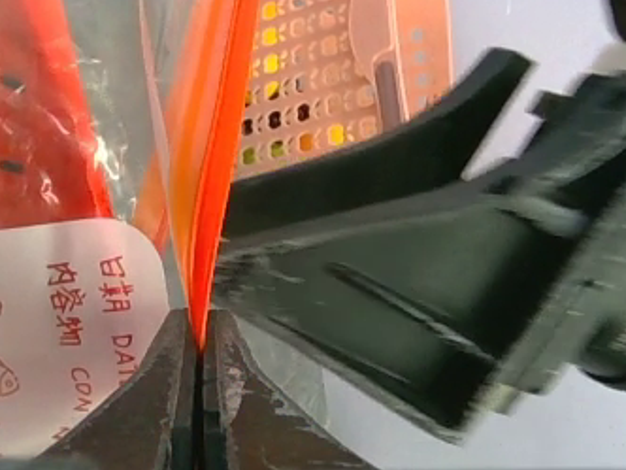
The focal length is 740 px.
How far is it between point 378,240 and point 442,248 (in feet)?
0.052

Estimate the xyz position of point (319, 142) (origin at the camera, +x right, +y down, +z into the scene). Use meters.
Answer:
(0.003, -0.062, 0.503)

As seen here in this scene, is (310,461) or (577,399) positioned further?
(577,399)

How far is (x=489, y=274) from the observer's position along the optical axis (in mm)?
191

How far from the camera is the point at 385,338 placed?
0.194m

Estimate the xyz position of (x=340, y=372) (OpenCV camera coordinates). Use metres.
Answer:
(0.007, 0.035, 0.192)

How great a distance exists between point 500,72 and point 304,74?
0.926ft

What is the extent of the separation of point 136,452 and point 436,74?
0.631 m

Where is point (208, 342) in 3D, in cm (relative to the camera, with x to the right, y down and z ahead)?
(-1.8, 1.8, 12.2)

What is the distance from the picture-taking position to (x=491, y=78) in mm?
254

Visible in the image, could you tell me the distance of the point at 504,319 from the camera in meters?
0.194

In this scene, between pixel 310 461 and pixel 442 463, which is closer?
pixel 310 461

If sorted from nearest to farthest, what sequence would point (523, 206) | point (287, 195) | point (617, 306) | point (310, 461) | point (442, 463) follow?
point (310, 461), point (523, 206), point (617, 306), point (287, 195), point (442, 463)

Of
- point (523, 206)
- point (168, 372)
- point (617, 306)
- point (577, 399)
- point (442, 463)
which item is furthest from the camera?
point (442, 463)

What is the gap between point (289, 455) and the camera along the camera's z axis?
0.259 feet

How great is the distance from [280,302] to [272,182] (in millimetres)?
63

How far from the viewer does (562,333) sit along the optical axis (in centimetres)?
19.3

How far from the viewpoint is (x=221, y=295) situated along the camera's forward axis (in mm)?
187

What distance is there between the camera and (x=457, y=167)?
25.6 cm

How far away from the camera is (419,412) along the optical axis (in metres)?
0.191

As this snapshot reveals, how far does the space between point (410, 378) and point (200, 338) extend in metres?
0.086

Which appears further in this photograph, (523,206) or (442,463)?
(442,463)
